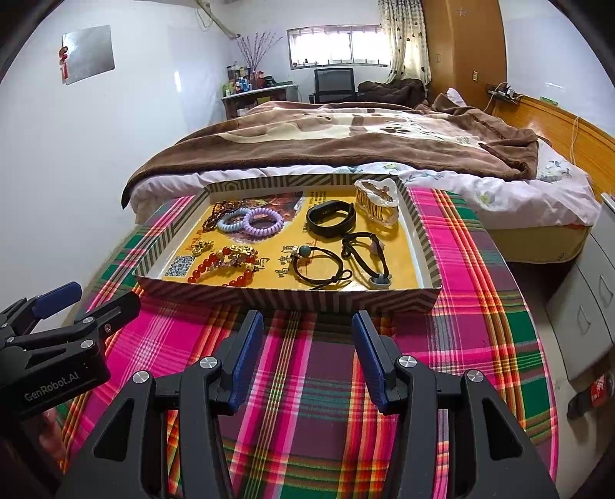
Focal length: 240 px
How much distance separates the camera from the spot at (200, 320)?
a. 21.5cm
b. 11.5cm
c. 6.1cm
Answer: a. 21.5cm
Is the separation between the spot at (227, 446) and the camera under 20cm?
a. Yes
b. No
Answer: a. Yes
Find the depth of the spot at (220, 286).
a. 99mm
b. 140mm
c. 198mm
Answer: c. 198mm
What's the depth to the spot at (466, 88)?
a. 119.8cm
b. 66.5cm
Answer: a. 119.8cm
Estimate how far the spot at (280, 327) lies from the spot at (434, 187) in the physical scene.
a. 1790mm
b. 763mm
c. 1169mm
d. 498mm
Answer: d. 498mm
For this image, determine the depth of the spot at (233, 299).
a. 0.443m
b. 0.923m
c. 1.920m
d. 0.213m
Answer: d. 0.213m
